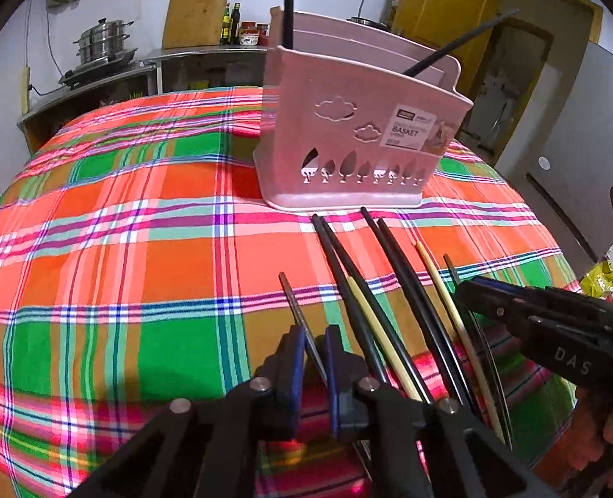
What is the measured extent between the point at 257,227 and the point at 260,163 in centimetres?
6.4

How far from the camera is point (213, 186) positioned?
0.606ft

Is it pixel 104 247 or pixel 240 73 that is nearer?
pixel 104 247

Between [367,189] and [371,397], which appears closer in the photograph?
[371,397]

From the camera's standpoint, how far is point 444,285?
6.12 inches

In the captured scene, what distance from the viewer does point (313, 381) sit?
0.362ft

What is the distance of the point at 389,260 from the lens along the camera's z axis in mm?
166

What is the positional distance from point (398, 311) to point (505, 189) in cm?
31.3

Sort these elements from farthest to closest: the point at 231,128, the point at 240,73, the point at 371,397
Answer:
the point at 240,73
the point at 231,128
the point at 371,397

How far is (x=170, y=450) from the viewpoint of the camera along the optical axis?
4.5 cm

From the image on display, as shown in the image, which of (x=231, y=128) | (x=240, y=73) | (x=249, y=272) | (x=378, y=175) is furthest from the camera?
(x=240, y=73)

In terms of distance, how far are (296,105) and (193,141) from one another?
14.0cm

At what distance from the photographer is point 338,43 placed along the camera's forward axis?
13.5 centimetres

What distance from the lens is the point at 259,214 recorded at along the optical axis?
174 millimetres

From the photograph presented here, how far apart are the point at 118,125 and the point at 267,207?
28.1 cm

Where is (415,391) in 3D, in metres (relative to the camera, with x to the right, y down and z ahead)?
(0.055, 0.071, 0.108)

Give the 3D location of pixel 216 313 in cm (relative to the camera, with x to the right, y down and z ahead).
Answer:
(-4.6, 3.2, 12.5)

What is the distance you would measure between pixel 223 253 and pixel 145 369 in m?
0.08

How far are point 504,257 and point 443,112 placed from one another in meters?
0.14

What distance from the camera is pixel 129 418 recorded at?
80 millimetres

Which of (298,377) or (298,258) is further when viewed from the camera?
(298,258)

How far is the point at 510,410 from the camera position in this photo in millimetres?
102

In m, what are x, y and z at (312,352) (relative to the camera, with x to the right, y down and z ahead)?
(0.003, 0.050, 0.118)
